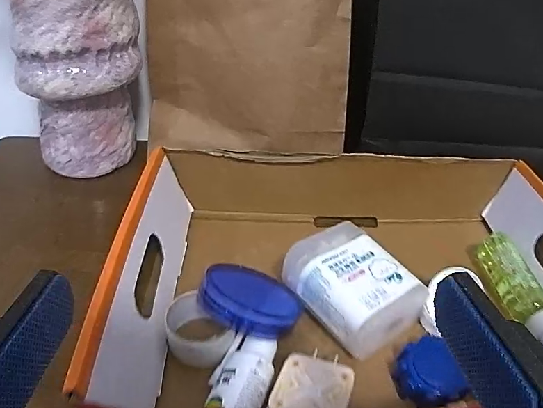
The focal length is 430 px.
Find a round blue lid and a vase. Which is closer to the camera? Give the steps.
Round blue lid: pixel (249, 301), depth ≈ 24.1 cm
Vase: pixel (75, 21), depth ≈ 33.0 cm
Depths: 24.1 < 33.0
Closer: round blue lid
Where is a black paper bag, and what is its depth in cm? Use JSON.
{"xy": [477, 34], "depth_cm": 33.8}
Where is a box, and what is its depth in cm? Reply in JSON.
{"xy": [199, 210], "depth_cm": 36.5}
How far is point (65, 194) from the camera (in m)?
0.390
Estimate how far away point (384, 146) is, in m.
0.387
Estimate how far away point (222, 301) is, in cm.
23.3
